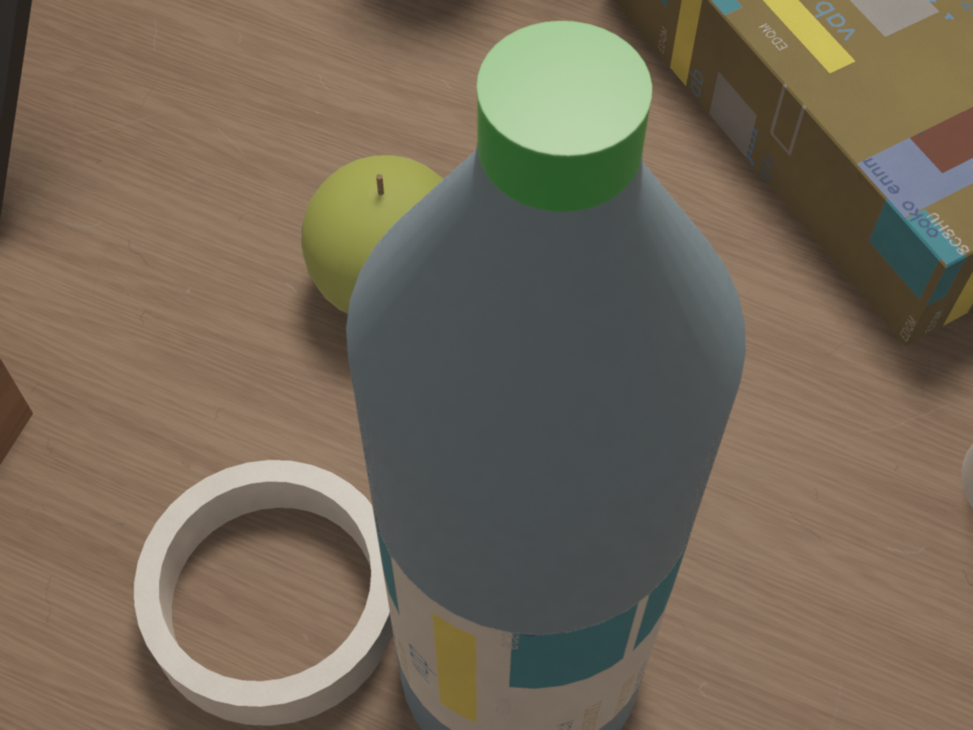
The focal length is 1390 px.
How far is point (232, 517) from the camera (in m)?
0.533
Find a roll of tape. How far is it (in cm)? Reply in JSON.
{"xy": [211, 514], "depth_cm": 52.1}
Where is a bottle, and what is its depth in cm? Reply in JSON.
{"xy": [541, 397], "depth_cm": 27.0}
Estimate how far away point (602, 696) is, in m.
0.418
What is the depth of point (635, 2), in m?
0.651
